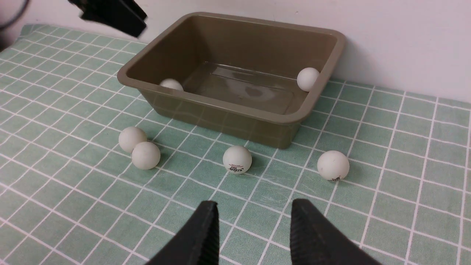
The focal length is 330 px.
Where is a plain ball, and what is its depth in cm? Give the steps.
Pixel: (332, 162)
Edges: (317, 165), (349, 165)
Size in pixels = 349 - 317 = 32 px
Actual size ~ 4.0 cm
Distance = focal length * actual size / size in pixels = 330 * 4.0 / 32 = 41.2 cm
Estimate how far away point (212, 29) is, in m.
0.619
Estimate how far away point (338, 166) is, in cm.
42.2
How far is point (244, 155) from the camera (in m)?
0.449
